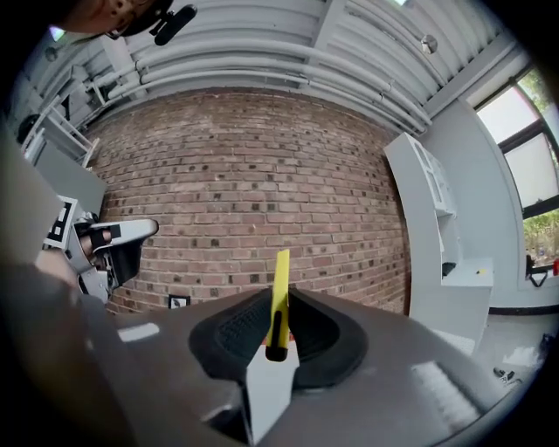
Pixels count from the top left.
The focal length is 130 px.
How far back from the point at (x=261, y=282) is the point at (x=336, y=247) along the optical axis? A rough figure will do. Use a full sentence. Behind the point at (x=261, y=282), at a greater camera distance, sits the point at (x=336, y=247), by 111 mm.
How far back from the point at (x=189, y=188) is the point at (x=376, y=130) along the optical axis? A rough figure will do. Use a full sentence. Behind the point at (x=189, y=188), at a greater camera distance, sits the point at (x=376, y=130), by 500 mm.
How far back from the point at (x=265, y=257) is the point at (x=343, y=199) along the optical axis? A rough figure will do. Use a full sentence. Behind the point at (x=265, y=257), at a greater camera distance, sits the point at (x=343, y=199), by 159 mm.
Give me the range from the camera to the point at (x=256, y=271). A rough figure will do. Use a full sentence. The point at (x=256, y=271) is at a depth of 591 mm.
